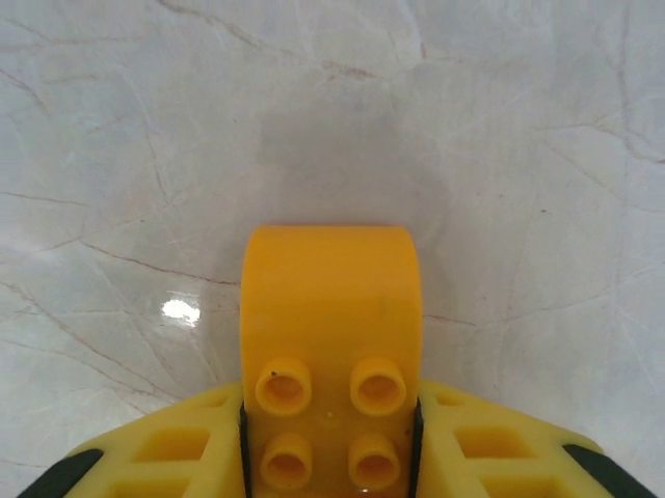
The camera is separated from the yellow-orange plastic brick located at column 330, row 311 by 7 centimetres.
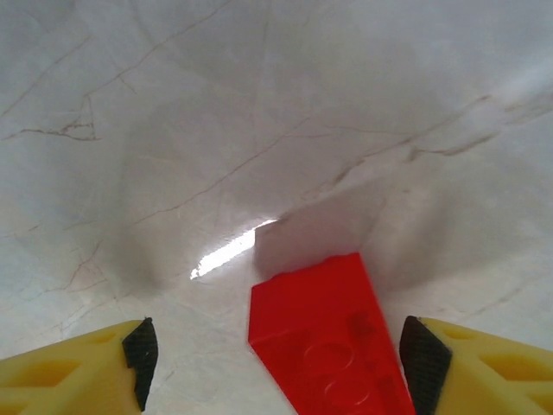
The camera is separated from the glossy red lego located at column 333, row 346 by 8 centimetres.
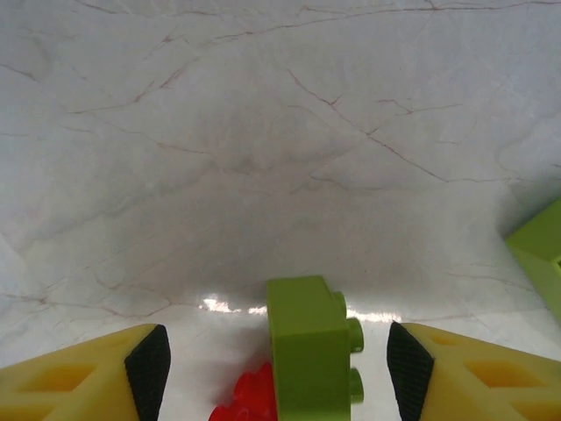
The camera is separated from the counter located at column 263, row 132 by 10 centimetres.
